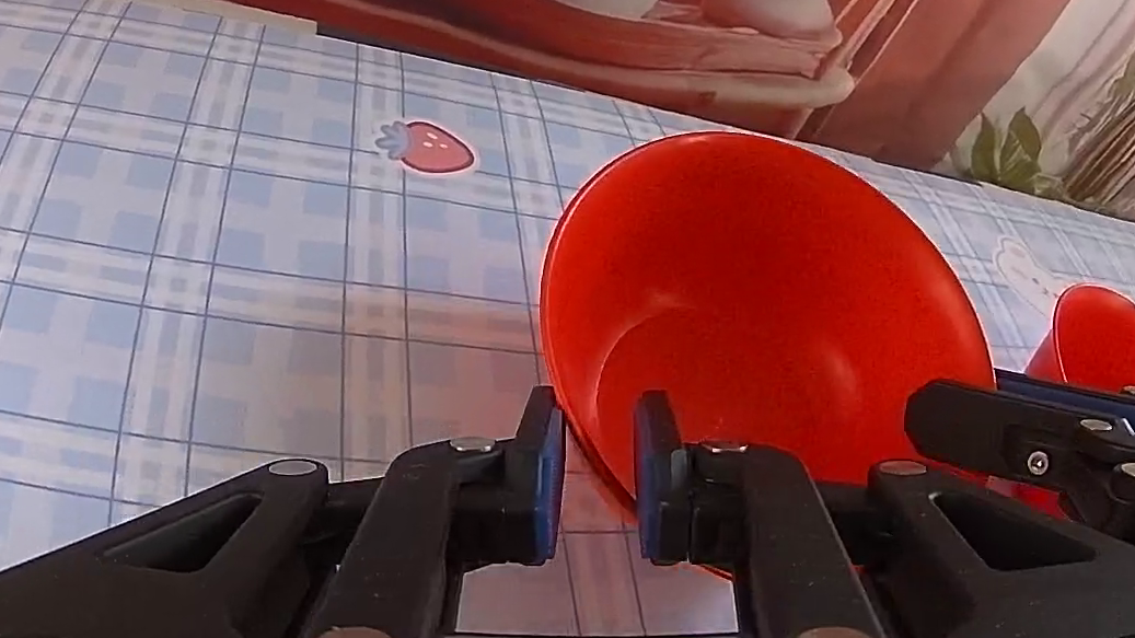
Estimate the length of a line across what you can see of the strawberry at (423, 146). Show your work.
Physical size ~ 3.3 cm
Edge pixels: (379, 127), (471, 168)
Size in the image = sqrt((471 - 379)**2 + (168 - 127)**2) = 101 px
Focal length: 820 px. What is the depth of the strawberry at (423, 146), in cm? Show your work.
Depth = focal length * physical size / size in the image = 820 * 3.3 / 101 = 26.8 cm
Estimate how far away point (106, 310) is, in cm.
17.3
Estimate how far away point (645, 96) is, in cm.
44.6
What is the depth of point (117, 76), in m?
0.22
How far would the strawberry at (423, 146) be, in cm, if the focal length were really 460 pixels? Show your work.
Depth = focal length * physical size / size in the image = 460 * 3.3 / 101 = 15.0 cm
